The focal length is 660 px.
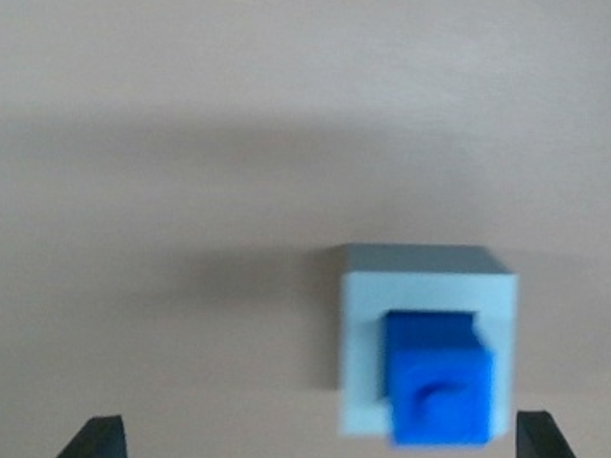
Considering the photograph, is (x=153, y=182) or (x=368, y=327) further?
(x=153, y=182)

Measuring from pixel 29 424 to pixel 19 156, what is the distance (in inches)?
6.94

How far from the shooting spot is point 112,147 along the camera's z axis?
1.398 feet

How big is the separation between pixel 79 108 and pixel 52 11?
0.062 m

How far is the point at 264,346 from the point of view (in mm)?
441

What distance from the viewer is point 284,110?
41.6 centimetres

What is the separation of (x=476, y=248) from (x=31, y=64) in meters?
0.303

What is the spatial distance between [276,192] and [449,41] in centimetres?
14.5

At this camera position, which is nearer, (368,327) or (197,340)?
(368,327)

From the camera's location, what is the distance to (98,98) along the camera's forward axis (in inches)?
16.60

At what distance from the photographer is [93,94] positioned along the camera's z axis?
1.383ft

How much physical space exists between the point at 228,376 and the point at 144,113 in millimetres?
179

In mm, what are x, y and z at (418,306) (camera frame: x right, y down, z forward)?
(62, 42, 357)

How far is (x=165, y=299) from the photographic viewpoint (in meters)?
0.440

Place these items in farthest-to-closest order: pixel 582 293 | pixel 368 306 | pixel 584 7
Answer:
pixel 582 293 > pixel 584 7 > pixel 368 306

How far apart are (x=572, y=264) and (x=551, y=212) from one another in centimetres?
3.7

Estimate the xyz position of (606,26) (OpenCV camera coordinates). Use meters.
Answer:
(0.191, -0.128, 0.393)

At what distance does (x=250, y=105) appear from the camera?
1.366ft

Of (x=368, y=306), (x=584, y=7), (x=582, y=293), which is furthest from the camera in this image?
(x=582, y=293)

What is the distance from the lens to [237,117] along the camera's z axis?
16.47 inches

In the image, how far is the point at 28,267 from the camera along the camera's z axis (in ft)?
1.450

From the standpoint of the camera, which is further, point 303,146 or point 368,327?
point 303,146

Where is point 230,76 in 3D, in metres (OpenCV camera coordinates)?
(-0.047, -0.096, 0.414)
